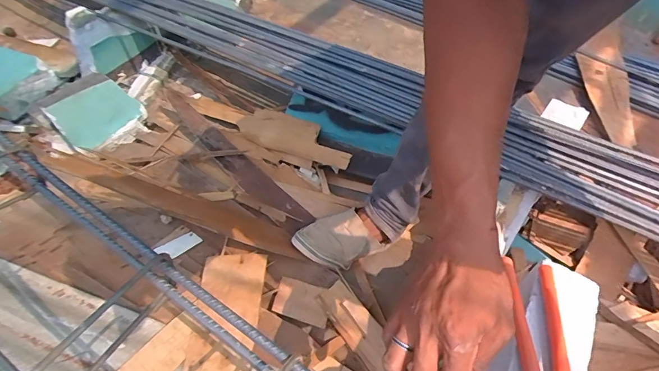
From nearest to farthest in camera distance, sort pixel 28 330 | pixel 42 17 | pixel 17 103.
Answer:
pixel 28 330, pixel 17 103, pixel 42 17

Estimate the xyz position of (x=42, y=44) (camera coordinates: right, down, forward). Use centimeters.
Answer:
(-85.0, -41.9, 116.9)

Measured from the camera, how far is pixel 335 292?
0.661 meters

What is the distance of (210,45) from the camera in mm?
1043

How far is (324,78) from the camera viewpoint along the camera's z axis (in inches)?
33.37

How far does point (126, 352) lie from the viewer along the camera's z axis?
57.8cm

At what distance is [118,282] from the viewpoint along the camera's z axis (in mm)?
663

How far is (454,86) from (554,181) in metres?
0.484

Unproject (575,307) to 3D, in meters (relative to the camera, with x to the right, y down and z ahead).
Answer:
(0.292, 0.144, 0.468)

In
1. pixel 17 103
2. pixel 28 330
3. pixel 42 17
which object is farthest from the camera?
pixel 42 17

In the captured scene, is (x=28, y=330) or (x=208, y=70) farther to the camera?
(x=208, y=70)

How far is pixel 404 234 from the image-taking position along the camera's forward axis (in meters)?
0.830

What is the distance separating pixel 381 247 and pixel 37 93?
95.0 cm

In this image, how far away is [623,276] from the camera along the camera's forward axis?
2.399 ft

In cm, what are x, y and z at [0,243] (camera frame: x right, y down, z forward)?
(-58.2, 10.2, 69.7)

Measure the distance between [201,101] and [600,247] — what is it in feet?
3.127

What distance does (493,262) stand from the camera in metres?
0.331

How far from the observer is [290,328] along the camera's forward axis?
63.1 cm

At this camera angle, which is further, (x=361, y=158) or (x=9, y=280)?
(x=361, y=158)

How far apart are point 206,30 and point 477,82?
87.6 cm

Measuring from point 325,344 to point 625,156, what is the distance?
0.637 meters

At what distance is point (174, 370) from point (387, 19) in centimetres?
119.7

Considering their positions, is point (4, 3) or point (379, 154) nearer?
point (379, 154)
